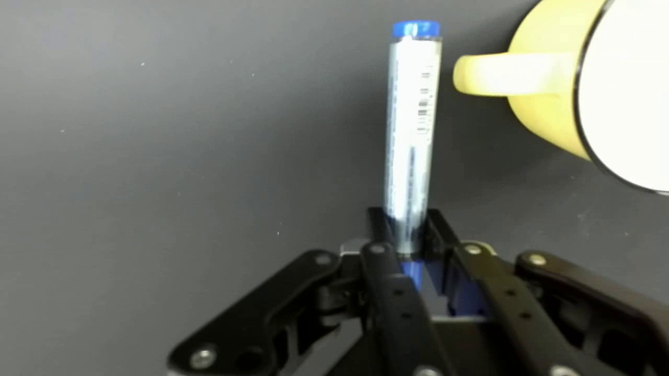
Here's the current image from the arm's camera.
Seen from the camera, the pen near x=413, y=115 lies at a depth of 141 mm.
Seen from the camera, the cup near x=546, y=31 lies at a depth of 162 mm.
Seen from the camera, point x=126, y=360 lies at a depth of 302 mm.
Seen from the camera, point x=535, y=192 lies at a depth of 241 mm.
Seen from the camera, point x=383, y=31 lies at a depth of 212 mm.
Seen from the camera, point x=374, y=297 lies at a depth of 96 mm.
